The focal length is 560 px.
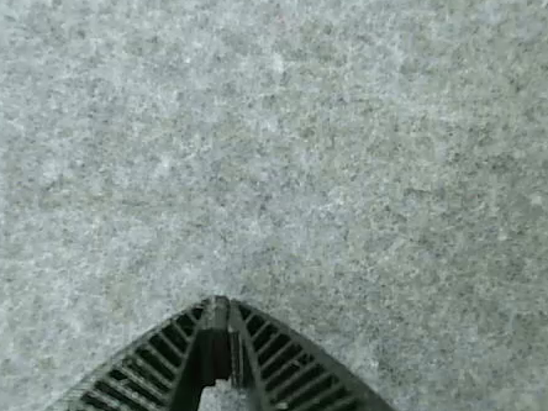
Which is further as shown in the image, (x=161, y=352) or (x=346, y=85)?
(x=346, y=85)

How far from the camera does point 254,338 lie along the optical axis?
108 millimetres

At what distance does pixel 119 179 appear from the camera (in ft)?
0.45

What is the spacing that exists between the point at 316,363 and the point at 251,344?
0.54 inches

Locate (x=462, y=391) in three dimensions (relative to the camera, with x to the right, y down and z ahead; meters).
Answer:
(0.043, 0.043, 0.132)

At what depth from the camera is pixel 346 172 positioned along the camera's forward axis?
0.14m

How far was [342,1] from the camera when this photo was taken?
146 mm

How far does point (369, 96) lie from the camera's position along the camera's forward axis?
14.2 centimetres

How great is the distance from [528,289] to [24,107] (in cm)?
13.1

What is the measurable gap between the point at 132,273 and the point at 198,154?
1.31 inches

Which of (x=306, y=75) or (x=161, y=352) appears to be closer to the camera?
(x=161, y=352)

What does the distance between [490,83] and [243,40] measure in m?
0.06

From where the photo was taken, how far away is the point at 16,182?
138 millimetres

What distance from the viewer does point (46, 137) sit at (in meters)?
0.14

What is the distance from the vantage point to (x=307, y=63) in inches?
5.64

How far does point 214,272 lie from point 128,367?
0.04 metres

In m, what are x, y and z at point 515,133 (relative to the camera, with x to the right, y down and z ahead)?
(0.059, -0.017, 0.141)

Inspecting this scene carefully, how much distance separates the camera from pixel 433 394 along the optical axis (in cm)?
13.2

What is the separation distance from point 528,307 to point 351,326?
42mm

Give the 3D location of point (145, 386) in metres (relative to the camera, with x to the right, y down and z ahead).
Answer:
(-0.022, 0.031, 0.096)

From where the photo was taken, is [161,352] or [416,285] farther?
[416,285]
